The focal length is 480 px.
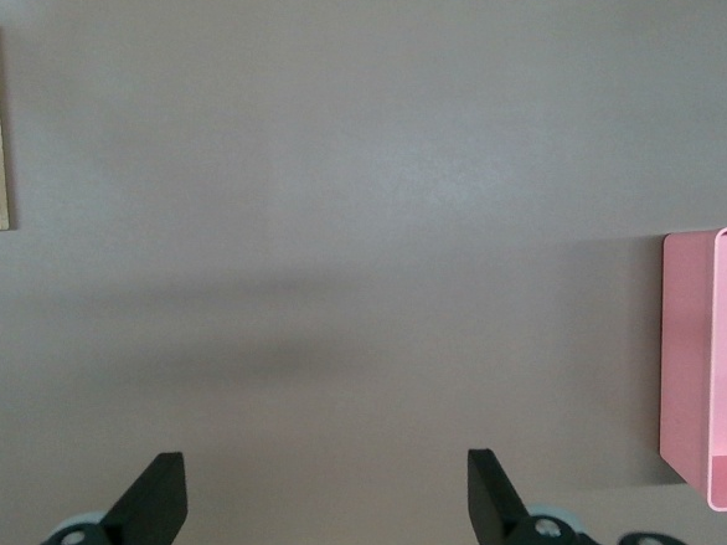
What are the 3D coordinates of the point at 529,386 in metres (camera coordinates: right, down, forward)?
(0.217, 0.150, 0.627)

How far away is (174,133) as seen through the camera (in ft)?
1.92

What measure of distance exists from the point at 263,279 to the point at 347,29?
1.050 feet

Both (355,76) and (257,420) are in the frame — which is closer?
(355,76)

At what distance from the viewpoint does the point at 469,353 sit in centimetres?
62.0

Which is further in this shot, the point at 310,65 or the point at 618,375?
the point at 618,375

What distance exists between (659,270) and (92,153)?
2.384ft

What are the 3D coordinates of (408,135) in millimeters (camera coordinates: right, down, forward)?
(55, -167, 590)

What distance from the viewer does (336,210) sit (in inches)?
23.56

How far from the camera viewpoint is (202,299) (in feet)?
1.99

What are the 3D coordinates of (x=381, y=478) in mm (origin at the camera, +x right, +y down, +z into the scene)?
(24, 276, 636)

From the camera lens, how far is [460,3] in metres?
0.57

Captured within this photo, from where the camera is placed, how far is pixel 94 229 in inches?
23.46

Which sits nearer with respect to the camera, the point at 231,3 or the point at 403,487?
the point at 231,3

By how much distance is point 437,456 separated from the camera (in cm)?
63.5

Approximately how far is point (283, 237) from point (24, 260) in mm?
329

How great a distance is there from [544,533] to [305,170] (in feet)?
1.76

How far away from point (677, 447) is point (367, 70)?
607mm

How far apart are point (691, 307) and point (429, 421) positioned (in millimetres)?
342

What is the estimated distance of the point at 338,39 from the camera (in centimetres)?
57.7

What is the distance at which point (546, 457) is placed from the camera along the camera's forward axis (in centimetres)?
63.7
